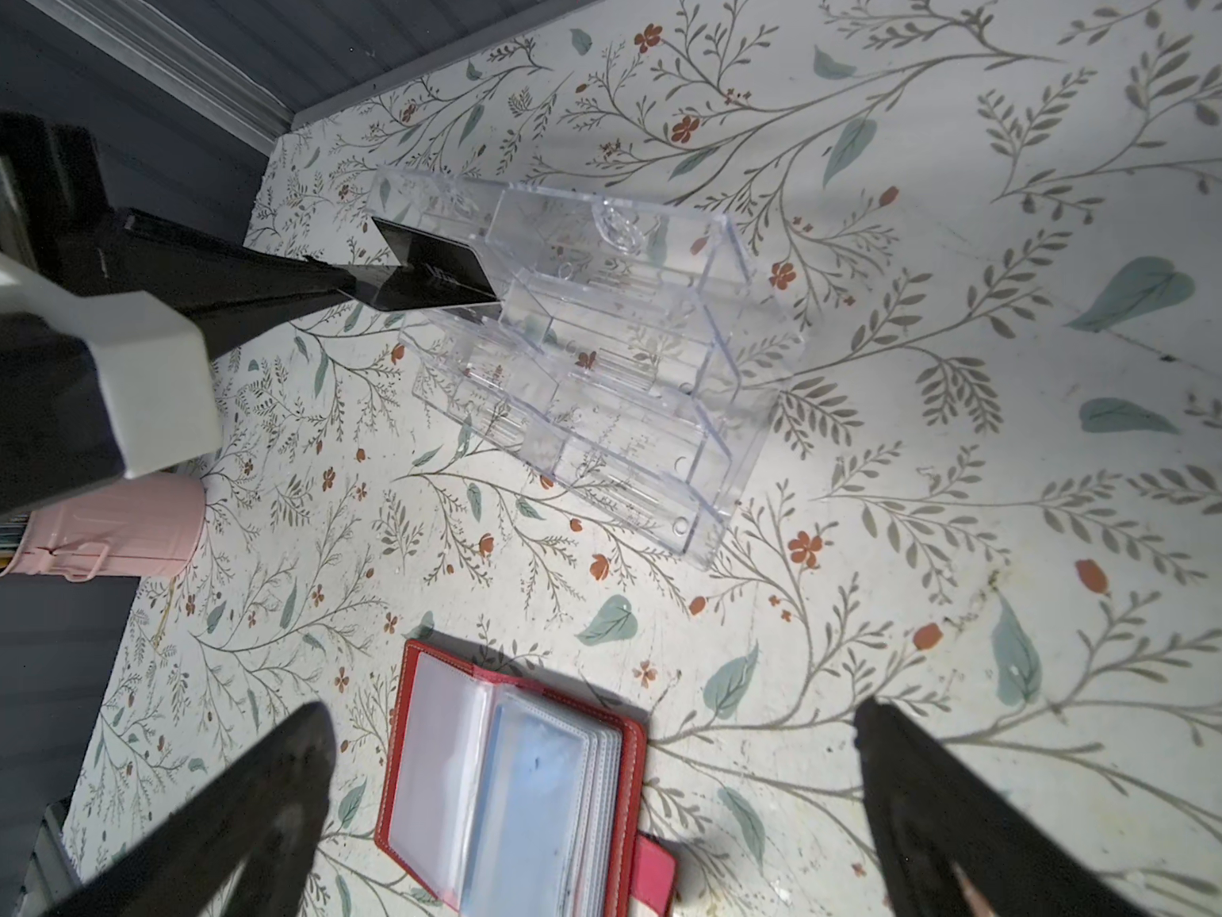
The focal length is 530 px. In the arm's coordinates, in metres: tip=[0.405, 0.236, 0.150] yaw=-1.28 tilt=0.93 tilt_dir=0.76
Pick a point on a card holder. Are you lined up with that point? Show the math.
Card holder: at (434, 757)
Where the gripper would land if lowered vertically: (794, 682)
Offset right in the image ≈ -0.190 m
Offset up in the image ≈ -0.042 m
Image right, in the arm's axes = (cos(yaw), sin(yaw)) = (cos(-1.28), sin(-1.28)) = (0.287, -0.958)
Image up, in the arm's axes = (-sin(yaw), cos(yaw)) = (0.958, 0.287)
Move = offset right * image right + offset up * image up = -0.190 * (0.287, -0.958) + (-0.042) * (0.958, 0.287) = (-0.095, 0.170) m
Goal = tip + move = (0.405, 0.236) + (-0.095, 0.170) = (0.310, 0.406) m
Length of the move = sqrt((-0.095)^2 + 0.170^2) = 0.195 m
Lined up (within 0.02 m)? 0.195 >= 0.02, so no
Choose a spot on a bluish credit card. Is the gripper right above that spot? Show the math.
Bluish credit card: at (525, 780)
Where the gripper would land if lowered vertically: (794, 682)
Offset right in the image ≈ -0.124 m
Offset up in the image ≈ -0.043 m
Image right, in the arm's axes = (cos(yaw), sin(yaw)) = (cos(-1.28), sin(-1.28)) = (0.287, -0.958)
Image up, in the arm's axes = (-sin(yaw), cos(yaw)) = (0.958, 0.287)
Move = offset right * image right + offset up * image up = -0.124 * (0.287, -0.958) + (-0.043) * (0.958, 0.287) = (-0.077, 0.106) m
Goal = tip + move = (0.405, 0.236) + (-0.077, 0.106) = (0.328, 0.342) m
Length of the move = sqrt((-0.077)^2 + 0.106^2) = 0.131 m
Lined up (within 0.02 m)? 0.131 >= 0.02, so no
